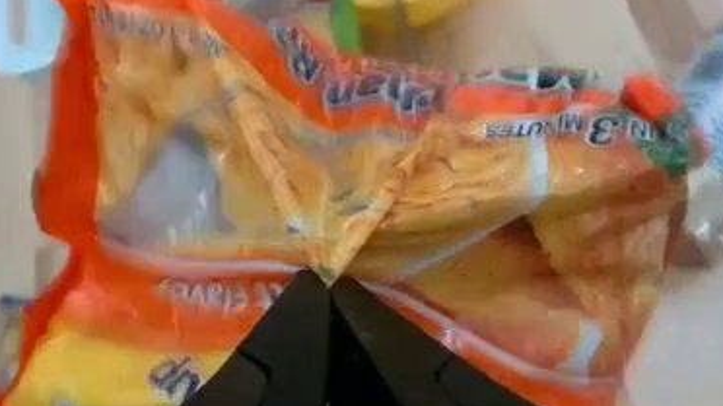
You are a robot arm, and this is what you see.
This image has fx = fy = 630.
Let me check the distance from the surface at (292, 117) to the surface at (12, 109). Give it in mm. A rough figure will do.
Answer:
~405 mm
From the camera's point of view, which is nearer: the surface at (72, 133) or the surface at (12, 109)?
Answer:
The surface at (72, 133)
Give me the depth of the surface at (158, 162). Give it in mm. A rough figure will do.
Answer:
~132 mm
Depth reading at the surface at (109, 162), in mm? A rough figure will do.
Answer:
~135 mm
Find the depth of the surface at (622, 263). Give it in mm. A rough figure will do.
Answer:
~131 mm
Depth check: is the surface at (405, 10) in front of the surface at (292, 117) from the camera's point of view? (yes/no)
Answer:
No
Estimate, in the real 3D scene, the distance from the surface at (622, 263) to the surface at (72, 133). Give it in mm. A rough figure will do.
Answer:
~118 mm
